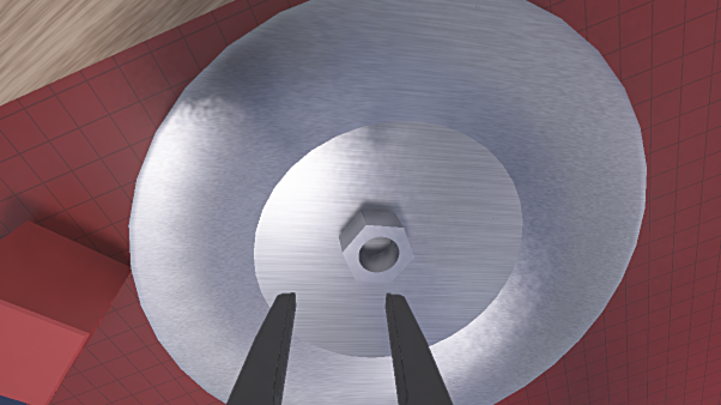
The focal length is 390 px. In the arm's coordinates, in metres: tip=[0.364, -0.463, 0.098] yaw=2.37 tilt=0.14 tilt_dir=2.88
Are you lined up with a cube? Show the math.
Cube: at (30, 312)
Where the gripper would land: (321, 196)
Gap right in the image ~ -0.118 m
Gap up in the image ~ -0.025 m
Image right, in the arm's axes = (cos(yaw), sin(yaw)) = (cos(2.37), sin(2.37)) = (-0.717, 0.697)
Image up, in the arm's axes = (-sin(yaw), cos(yaw)) = (-0.697, -0.717)
Move = gap right * image right + gap up * image up = -0.118 * (-0.717, 0.697) + (-0.025) * (-0.697, -0.717) = (0.102, -0.064) m
Target = tip + move = (0.364, -0.463) + (0.102, -0.064) = (0.466, -0.527) m
Length of the move = sqrt(0.102**2 + (-0.064)**2) = 0.120 m
Lined up (within 0.02 m)? 0.120 >= 0.02, so no
